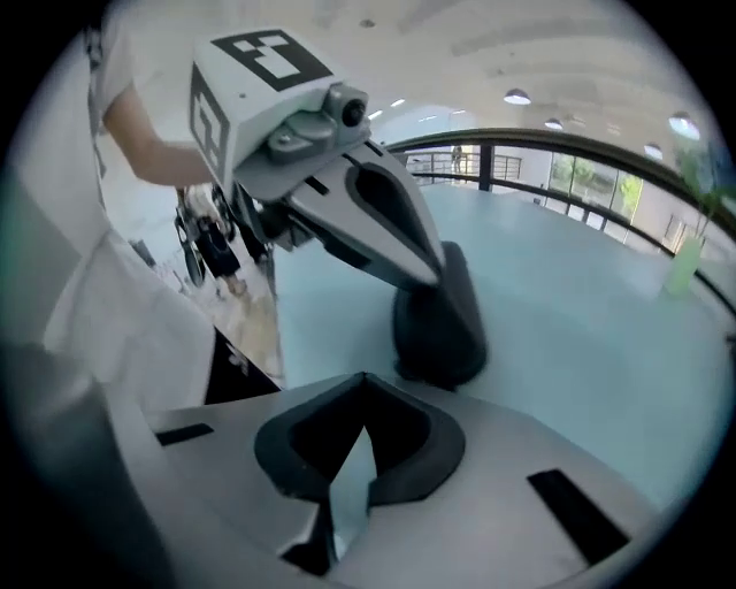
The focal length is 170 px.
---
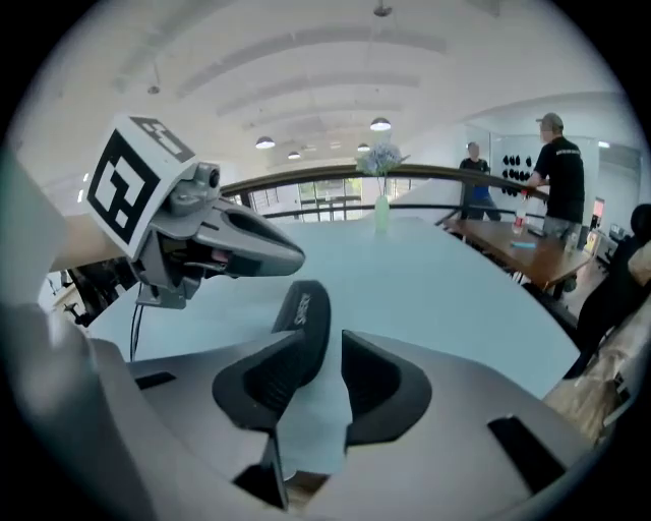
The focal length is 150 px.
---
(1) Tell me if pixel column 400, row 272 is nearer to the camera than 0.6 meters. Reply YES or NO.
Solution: YES
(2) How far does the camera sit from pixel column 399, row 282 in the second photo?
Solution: 0.293 meters from the camera.
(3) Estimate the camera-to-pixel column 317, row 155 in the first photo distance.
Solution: 0.099 meters, roughly.
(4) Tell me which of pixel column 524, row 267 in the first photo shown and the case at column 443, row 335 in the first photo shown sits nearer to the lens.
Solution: The case at column 443, row 335 in the first photo shown is nearer.
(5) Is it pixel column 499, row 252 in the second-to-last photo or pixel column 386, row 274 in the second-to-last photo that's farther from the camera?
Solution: That would be pixel column 499, row 252 in the second-to-last photo.
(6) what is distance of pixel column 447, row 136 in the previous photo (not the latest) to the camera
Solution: It's roughly 0.658 meters from the lens.
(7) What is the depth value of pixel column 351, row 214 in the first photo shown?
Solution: Roughly 0.104 meters.
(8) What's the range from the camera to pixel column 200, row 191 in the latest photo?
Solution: It's about 0.100 meters away.
